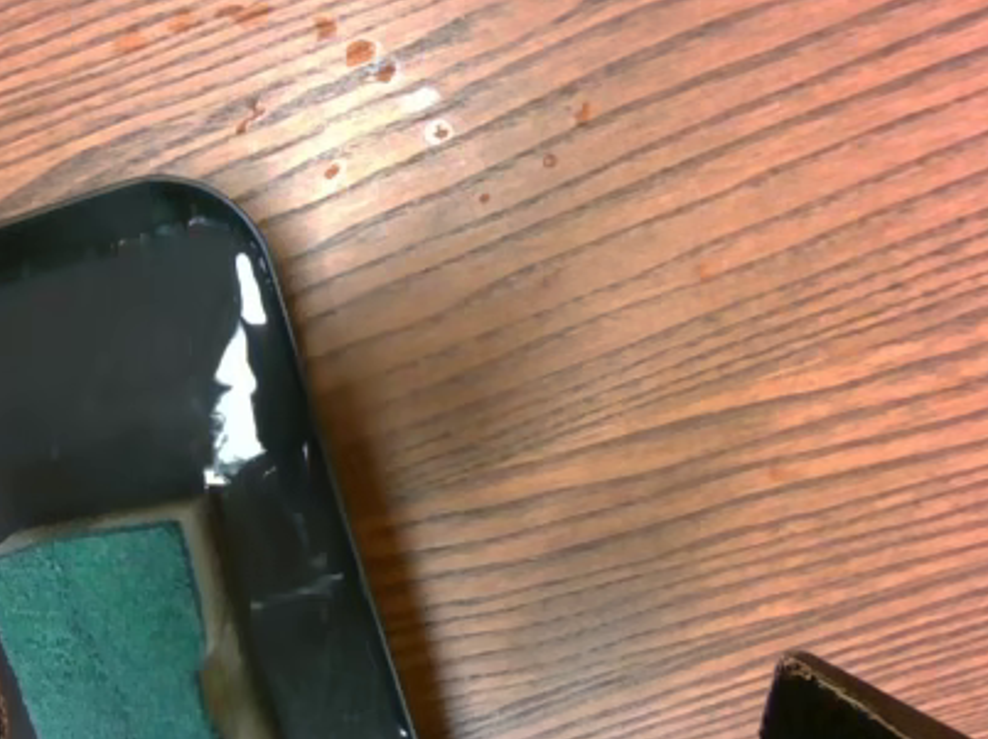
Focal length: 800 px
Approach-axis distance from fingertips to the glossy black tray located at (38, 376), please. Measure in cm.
13.3

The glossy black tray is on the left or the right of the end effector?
left

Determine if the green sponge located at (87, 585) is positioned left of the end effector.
yes

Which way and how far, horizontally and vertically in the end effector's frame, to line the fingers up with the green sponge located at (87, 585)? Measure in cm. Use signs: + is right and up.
-7.5, -5.6

